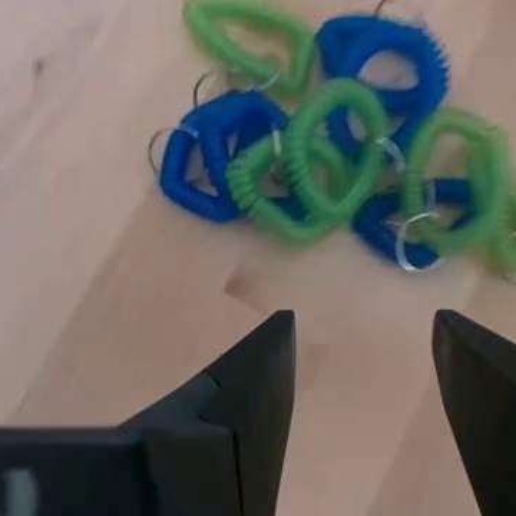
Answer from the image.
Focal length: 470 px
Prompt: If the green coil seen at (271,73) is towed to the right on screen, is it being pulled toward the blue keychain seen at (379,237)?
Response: yes

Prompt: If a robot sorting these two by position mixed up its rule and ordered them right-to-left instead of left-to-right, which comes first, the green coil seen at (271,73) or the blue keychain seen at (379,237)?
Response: the blue keychain

